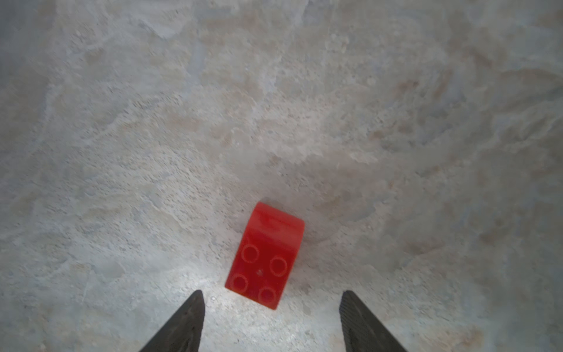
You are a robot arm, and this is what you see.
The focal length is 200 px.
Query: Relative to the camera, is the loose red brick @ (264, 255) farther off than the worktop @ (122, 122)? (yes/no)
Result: no
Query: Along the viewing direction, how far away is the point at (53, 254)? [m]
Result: 0.136 m
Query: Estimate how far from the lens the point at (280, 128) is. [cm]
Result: 12.9 cm
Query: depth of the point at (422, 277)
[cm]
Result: 12.4 cm
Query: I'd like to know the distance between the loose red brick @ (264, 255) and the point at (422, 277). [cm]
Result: 10.2 cm
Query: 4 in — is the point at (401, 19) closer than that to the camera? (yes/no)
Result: no
